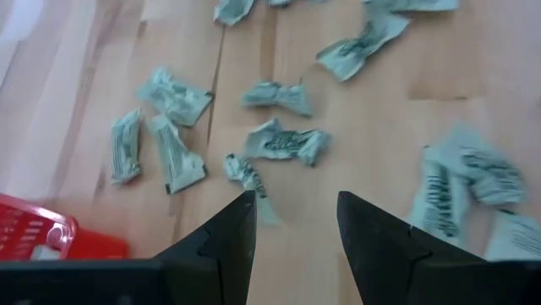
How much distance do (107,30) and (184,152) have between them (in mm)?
165

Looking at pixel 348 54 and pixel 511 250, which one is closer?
pixel 511 250

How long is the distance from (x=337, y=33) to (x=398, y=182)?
11.5cm

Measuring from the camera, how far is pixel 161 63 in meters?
0.227

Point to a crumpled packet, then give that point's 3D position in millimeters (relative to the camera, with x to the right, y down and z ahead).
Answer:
[246,172], at (-16, 11, 170)

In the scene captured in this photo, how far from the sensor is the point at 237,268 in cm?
7.3

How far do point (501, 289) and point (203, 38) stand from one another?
237 millimetres

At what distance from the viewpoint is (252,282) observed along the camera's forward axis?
156 millimetres

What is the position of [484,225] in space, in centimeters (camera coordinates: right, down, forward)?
(10.9, 3.6, 14.0)

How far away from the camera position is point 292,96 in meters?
0.175

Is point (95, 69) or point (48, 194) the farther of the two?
point (95, 69)

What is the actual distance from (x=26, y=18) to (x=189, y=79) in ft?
0.752

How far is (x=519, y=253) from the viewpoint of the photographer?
0.427 feet

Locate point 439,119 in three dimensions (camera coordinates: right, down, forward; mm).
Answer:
(99, -21, 162)

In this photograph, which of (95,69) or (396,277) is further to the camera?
(95,69)

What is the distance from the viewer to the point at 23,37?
281 millimetres

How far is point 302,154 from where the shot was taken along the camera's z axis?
16.8cm

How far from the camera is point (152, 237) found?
179 millimetres
